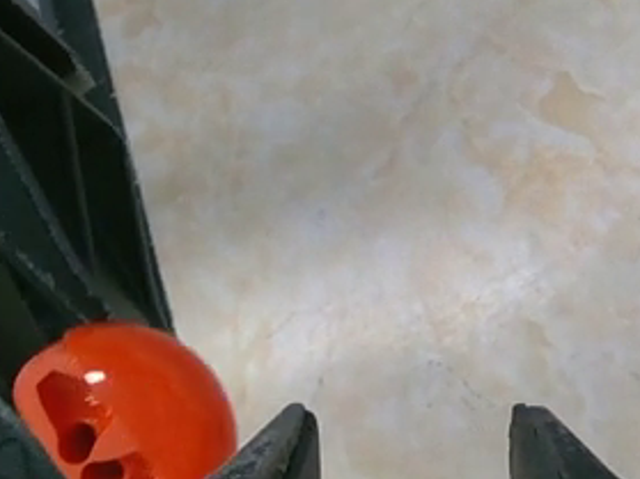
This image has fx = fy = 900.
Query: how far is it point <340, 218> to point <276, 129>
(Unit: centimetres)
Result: 7.7 cm
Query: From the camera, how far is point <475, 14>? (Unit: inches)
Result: 19.9 in
